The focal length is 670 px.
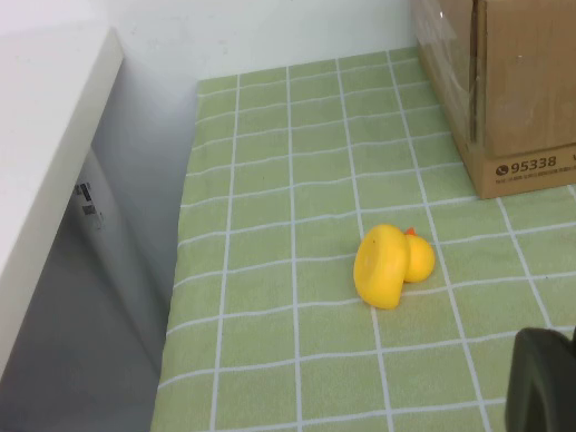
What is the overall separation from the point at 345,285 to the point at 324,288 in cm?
1.4

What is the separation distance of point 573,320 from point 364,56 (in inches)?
13.98

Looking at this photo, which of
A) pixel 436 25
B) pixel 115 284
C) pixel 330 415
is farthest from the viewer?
pixel 115 284

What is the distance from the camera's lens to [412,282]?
1.365ft

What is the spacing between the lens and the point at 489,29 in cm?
37.4

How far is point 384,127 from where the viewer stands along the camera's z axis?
55.4cm

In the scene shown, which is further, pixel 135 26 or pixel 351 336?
pixel 135 26

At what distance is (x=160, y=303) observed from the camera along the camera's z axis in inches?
28.84

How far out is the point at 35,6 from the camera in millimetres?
615

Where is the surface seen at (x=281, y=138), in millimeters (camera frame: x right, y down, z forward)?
(-6, -66, 566)

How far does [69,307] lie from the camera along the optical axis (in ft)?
2.46

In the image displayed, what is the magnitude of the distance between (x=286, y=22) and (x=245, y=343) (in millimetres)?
341

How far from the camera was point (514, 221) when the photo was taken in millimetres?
441

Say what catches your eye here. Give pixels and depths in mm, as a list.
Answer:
- duck (391, 263): 399 mm

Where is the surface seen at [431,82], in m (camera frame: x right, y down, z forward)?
(0.125, -0.116, 0.582)

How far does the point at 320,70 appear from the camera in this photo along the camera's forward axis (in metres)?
0.64

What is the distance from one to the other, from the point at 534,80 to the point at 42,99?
375 mm
